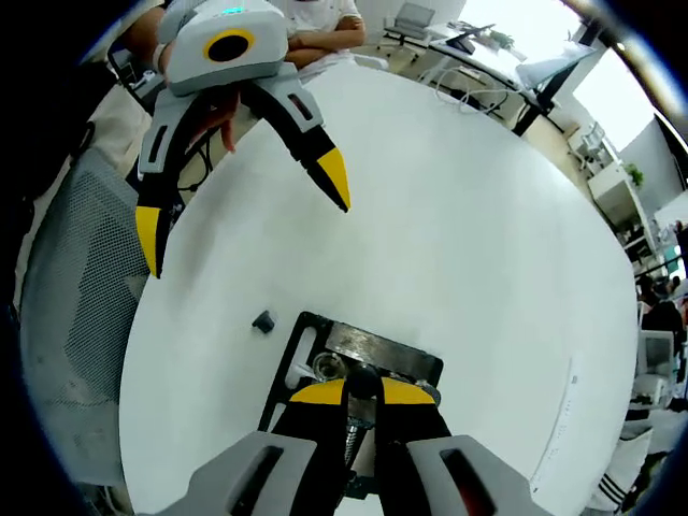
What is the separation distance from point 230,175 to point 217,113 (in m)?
0.114

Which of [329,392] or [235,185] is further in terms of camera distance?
[235,185]

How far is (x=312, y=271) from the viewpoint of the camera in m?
0.205

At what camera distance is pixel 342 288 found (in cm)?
20.3

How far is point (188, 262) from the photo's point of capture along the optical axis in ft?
0.622

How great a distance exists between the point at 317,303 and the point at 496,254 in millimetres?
214

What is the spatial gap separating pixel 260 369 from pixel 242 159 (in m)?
0.240

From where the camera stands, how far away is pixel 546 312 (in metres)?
0.227

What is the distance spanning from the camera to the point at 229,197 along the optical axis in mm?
217

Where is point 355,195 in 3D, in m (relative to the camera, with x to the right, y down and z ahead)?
(0.000, -0.083, 0.236)

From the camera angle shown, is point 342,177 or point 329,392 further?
point 342,177

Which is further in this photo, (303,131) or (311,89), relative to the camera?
(311,89)

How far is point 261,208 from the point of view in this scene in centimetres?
21.7

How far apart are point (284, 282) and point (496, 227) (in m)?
0.261

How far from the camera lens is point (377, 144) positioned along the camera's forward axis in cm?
26.7

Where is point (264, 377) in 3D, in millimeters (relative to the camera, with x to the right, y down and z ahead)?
(-78, 90, 170)

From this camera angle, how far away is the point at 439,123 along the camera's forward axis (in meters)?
0.309

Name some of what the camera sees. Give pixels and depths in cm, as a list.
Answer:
- dark stopper (362, 378): 12.2 cm
